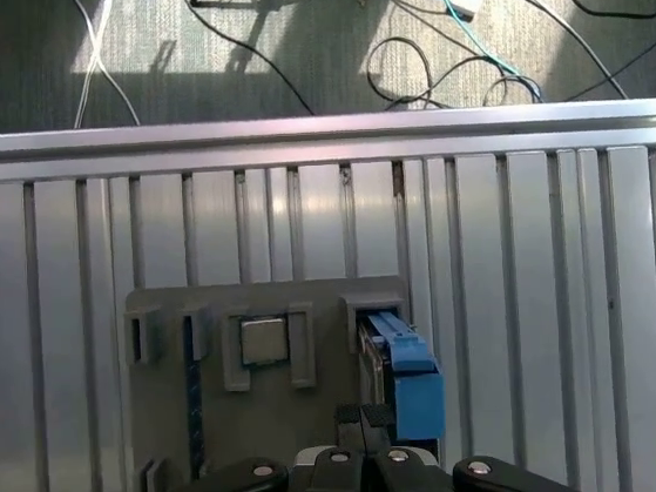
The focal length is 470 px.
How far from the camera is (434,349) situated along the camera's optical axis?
352 mm

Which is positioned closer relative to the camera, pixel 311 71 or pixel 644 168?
pixel 644 168

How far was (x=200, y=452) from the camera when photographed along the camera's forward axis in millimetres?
327

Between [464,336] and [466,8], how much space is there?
1119 mm

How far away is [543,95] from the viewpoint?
3.983ft

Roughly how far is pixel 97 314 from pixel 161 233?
0.253 ft

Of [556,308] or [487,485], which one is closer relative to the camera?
[487,485]

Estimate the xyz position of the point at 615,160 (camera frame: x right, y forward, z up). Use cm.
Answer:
(22.4, 35.7, 6.7)

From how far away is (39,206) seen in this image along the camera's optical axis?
35.1 centimetres

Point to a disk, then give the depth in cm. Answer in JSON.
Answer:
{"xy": [410, 388], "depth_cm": 19.2}

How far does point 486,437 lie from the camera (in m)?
0.35

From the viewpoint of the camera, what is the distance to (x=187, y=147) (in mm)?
357

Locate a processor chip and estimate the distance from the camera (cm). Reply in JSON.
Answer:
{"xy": [263, 341], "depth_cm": 33.2}

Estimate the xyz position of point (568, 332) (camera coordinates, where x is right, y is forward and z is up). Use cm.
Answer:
(18.6, 35.6, -6.7)

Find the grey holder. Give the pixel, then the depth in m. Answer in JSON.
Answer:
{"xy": [263, 429], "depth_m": 0.338}

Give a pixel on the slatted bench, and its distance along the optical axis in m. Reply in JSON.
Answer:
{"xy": [545, 311], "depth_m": 0.355}

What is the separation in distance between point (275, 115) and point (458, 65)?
49.6cm

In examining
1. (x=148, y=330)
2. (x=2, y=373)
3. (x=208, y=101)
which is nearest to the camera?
(x=148, y=330)

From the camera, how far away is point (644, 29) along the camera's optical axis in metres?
1.23

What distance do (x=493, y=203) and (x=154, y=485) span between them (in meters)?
0.32

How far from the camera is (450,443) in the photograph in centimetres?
35.1
